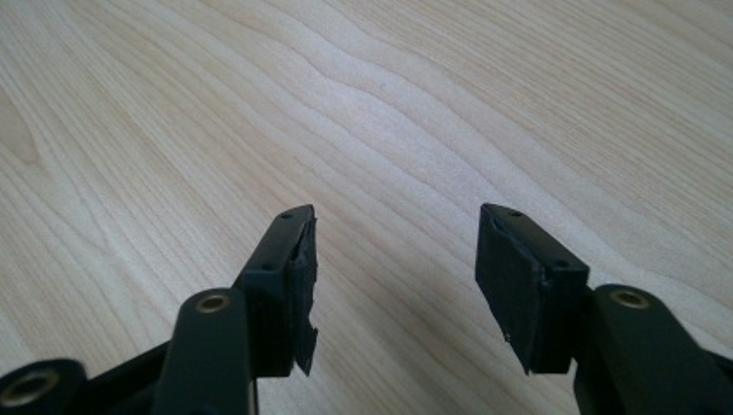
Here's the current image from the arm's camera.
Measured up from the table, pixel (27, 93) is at 0.000 m.
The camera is 0.130 m above the table.
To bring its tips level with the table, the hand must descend 0.021 m.
